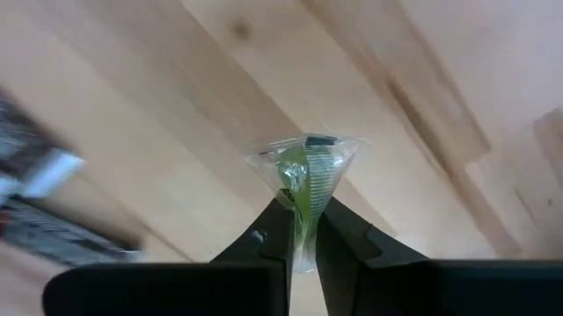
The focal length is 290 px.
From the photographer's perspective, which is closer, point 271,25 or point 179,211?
point 271,25

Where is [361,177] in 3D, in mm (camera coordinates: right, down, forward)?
(38, 10, 135)

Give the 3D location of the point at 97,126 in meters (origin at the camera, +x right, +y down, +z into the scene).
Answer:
(-0.081, -0.013, 0.126)

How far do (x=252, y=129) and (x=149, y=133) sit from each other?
0.151ft

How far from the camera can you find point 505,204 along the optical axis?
14.0 centimetres

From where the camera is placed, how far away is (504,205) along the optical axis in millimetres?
140

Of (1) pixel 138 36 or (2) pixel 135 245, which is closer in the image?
(1) pixel 138 36

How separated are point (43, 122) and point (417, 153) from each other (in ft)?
0.546

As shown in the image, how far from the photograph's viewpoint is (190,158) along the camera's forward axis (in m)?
0.132

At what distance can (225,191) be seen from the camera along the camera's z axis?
14.0 cm

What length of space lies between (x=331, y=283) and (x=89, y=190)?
0.414 feet

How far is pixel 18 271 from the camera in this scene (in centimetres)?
16.7

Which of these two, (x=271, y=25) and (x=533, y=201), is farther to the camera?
(x=533, y=201)

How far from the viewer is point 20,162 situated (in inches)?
4.94

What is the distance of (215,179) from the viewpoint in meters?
0.137

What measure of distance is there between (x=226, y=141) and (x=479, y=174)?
4.67 inches

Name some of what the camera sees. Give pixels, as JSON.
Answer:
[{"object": "clear wrapper", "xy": [304, 171]}]

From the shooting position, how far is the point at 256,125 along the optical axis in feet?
0.408
